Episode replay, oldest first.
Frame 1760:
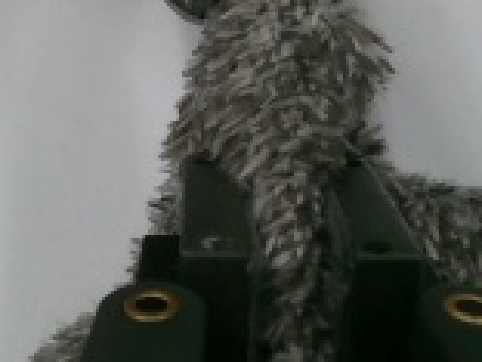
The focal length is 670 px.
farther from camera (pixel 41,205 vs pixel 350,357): Pixel 41,205
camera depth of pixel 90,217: 22.1 centimeters
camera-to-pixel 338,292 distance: 7.8 centimeters
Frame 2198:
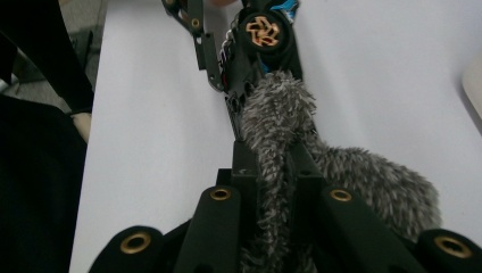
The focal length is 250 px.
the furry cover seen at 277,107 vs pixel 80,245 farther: Pixel 80,245
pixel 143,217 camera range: 18.0 centimeters
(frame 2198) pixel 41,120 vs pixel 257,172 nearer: Pixel 257,172
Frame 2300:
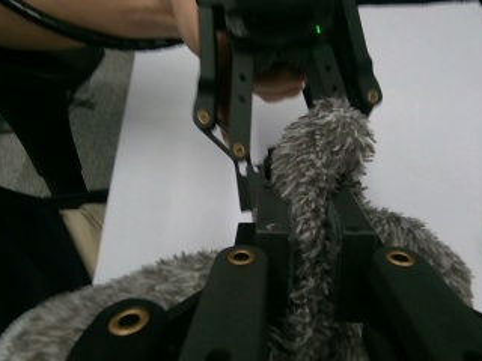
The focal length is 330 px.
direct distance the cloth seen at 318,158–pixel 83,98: 148.3 centimeters
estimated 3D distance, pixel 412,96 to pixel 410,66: 5.8 centimeters
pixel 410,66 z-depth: 39.7 centimeters
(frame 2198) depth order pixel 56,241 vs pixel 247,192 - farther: Pixel 56,241
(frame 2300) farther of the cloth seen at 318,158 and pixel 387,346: The cloth seen at 318,158
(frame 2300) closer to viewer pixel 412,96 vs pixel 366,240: Pixel 366,240
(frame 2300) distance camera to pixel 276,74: 18.9 centimeters
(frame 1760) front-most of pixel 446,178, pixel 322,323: Pixel 322,323
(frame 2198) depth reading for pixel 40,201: 24.8 centimeters
